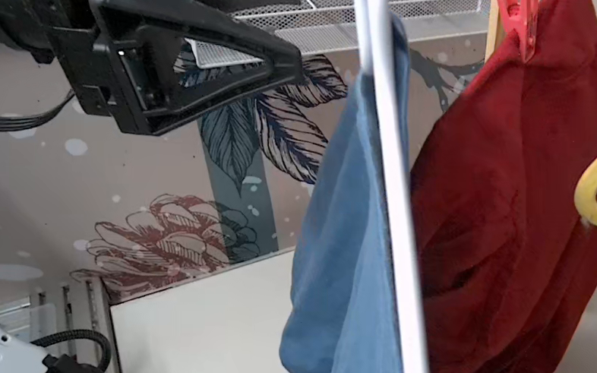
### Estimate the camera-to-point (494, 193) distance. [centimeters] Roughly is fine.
33

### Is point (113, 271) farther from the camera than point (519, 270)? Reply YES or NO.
YES

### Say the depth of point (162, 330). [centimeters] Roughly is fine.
77

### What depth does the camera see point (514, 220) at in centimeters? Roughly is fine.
35

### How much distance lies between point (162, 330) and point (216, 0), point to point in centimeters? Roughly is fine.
55

